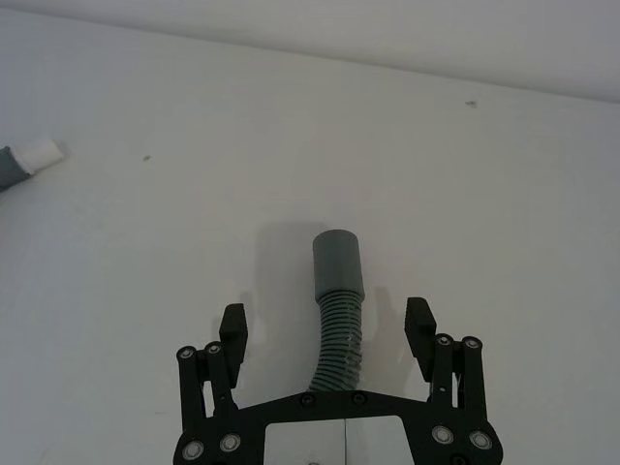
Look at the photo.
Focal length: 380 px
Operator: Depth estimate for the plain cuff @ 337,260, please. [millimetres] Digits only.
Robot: 205
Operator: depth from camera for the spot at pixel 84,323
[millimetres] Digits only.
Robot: 228
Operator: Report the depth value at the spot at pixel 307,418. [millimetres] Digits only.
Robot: 108
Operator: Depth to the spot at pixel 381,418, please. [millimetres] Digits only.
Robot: 107
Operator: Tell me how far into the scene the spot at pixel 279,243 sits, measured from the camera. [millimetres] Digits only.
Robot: 252
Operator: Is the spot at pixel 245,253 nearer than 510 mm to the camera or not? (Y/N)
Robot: Y
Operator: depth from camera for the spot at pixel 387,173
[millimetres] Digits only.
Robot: 279
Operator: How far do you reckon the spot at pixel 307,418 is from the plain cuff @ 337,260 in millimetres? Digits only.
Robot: 105
